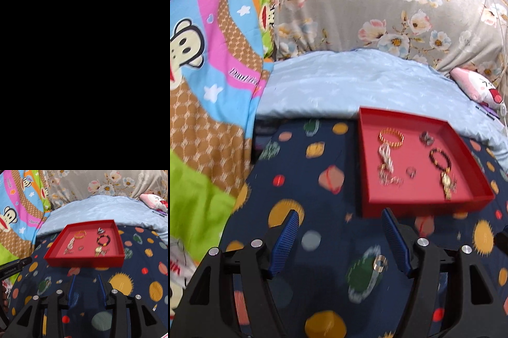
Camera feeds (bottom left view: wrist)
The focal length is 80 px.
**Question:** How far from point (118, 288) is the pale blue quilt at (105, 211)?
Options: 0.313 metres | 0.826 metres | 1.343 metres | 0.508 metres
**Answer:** 0.508 metres

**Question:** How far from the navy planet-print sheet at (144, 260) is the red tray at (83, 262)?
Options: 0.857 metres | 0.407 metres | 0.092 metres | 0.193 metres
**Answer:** 0.193 metres

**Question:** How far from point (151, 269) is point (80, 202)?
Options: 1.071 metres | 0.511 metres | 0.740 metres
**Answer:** 1.071 metres

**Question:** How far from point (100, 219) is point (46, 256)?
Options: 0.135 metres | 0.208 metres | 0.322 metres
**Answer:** 0.322 metres

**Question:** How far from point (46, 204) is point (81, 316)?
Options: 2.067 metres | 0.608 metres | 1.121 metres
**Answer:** 1.121 metres

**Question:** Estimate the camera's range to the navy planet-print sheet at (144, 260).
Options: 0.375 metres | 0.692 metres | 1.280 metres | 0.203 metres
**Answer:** 0.203 metres

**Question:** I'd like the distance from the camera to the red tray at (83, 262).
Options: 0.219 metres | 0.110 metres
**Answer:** 0.219 metres

